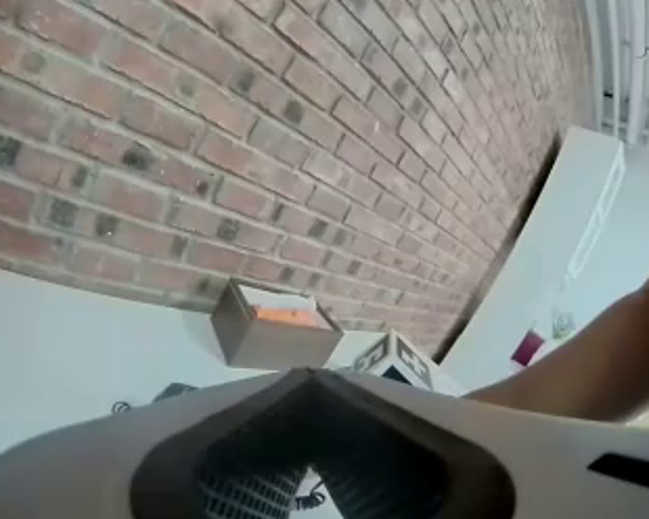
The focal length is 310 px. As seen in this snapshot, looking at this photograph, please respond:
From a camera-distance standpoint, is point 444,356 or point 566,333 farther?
point 444,356

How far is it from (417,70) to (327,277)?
52.9cm

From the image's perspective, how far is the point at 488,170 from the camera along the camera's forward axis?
103.0cm

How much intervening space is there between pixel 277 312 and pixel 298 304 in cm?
5.0

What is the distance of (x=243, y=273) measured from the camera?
612 millimetres

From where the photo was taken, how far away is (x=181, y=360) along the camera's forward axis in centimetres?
44.1

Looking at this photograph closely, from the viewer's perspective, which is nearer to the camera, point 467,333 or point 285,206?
point 285,206

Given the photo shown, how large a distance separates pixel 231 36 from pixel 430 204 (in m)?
0.699

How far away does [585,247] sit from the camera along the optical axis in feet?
4.040

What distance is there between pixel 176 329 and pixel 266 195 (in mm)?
281

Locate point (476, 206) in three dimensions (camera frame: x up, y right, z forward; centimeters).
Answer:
(18.5, 55.8, 108.7)

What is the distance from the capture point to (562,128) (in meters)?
1.379

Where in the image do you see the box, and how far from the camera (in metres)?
[273, 325], 0.492 metres

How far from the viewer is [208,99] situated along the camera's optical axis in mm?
407

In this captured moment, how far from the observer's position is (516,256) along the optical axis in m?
1.376

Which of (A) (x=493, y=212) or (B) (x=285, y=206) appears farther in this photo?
(A) (x=493, y=212)

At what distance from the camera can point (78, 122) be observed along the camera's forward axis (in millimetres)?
320

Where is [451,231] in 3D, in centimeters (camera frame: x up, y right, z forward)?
(9.1, 43.8, 105.2)
